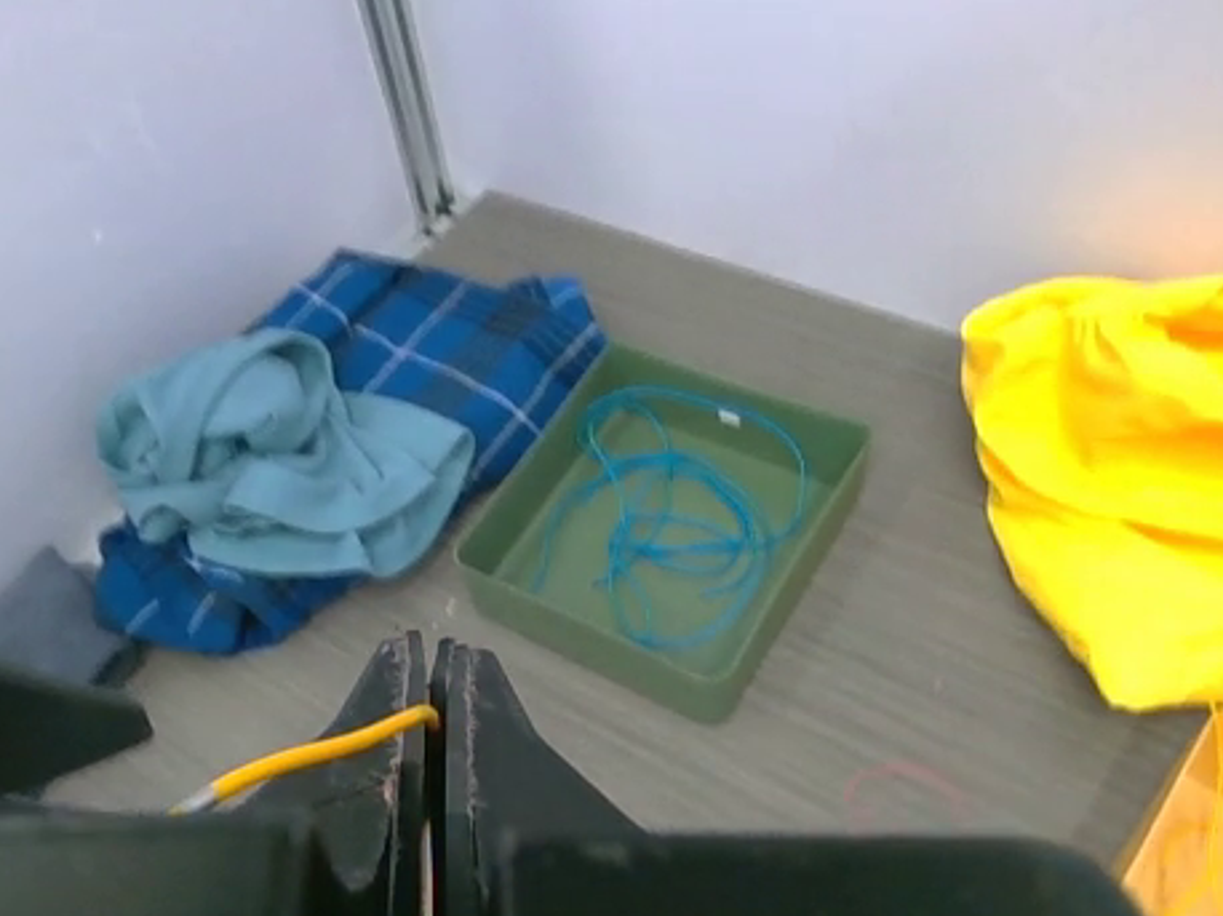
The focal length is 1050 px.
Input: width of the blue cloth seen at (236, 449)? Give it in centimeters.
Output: Close to 23.3 cm.
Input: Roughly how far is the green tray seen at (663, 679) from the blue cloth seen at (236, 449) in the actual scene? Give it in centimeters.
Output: Somewhere around 30.6 cm.
